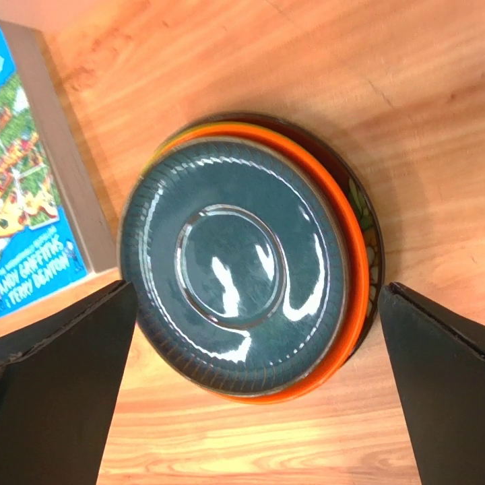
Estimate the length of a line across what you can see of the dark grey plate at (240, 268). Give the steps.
Actual size: about 13.3 cm
Opposite edges: (196, 140), (274, 392)
Size in pixels = sqrt((274 - 196)^2 + (392 - 140)^2) = 264 px
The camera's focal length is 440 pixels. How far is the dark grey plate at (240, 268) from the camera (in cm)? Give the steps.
Distance from the camera = focal length * actual size / size in pixels = 440 * 13.3 / 264 = 22.2 cm
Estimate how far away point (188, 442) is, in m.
0.312
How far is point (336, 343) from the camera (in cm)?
20.9
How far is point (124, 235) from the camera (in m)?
0.253
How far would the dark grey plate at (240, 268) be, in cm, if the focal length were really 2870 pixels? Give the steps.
Distance from the camera = focal length * actual size / size in pixels = 2870 * 13.3 / 264 = 144.6 cm
